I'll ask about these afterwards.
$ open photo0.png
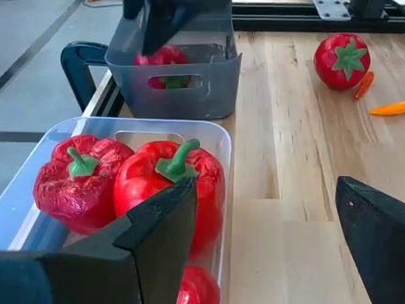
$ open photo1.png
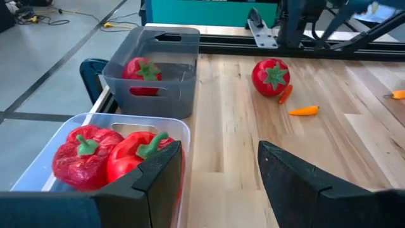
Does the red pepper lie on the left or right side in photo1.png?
Left

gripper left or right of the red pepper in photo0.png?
Right

